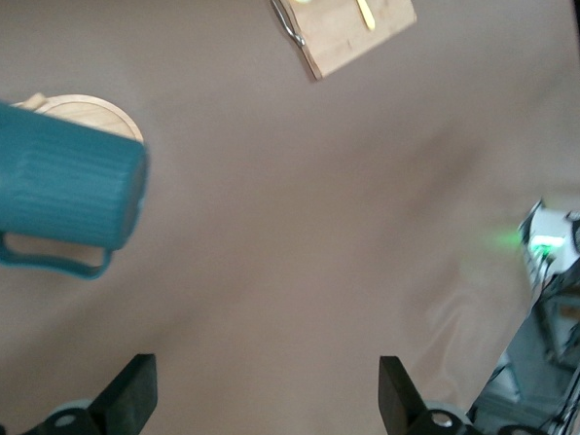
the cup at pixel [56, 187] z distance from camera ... 8.6 in.
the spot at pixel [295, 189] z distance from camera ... 25.4 in.
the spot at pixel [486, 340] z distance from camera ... 39.0 in.
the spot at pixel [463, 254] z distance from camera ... 36.8 in.
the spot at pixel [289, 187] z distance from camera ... 25.1 in.
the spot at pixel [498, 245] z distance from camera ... 40.7 in.
